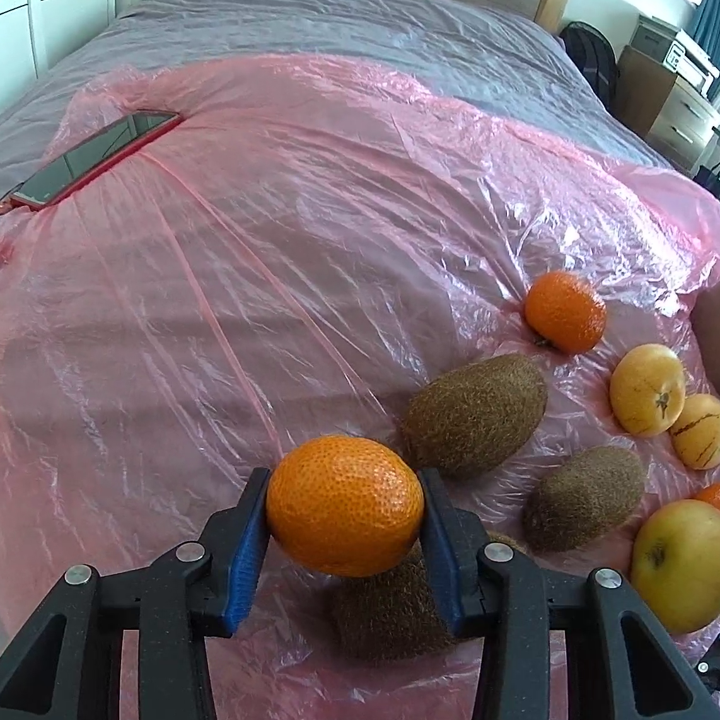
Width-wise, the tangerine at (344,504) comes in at 0.041 m.
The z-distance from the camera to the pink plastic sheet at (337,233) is 0.182 m.
